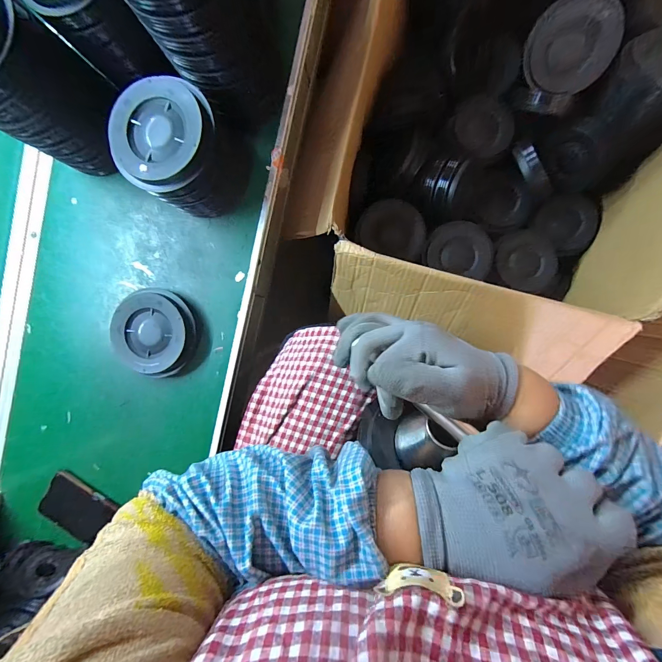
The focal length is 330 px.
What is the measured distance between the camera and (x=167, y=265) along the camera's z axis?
0.468 meters

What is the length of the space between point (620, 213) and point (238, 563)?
75.7 centimetres

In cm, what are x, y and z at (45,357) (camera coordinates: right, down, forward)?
(-43.5, 4.0, 49.7)

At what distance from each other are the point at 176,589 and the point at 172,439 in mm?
322

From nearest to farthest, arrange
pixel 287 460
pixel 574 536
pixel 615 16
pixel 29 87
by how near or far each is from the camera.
pixel 574 536 → pixel 287 460 → pixel 29 87 → pixel 615 16

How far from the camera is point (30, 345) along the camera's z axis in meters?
0.496

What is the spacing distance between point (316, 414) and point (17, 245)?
1.706 feet

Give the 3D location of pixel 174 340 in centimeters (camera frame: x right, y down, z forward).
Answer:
(-21.3, 1.3, 44.4)

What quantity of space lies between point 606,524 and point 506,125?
2.123 feet

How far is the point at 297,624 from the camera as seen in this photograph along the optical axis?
0.172 meters

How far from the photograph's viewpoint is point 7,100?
1.155 ft

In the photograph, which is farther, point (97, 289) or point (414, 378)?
point (97, 289)

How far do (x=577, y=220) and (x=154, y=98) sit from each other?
70.8 centimetres

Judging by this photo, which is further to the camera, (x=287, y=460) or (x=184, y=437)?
(x=184, y=437)

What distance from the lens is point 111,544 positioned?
0.209 metres

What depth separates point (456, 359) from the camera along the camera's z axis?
0.236m

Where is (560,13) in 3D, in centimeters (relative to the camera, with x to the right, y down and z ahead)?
(34.0, -47.1, 48.5)

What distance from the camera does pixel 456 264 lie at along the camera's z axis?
1.917 feet

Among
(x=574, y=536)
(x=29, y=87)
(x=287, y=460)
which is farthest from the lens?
(x=29, y=87)

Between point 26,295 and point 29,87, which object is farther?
point 26,295

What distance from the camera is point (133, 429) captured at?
1.610 feet

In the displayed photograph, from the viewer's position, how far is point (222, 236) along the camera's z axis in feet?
1.504

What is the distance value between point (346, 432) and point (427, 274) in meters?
0.246
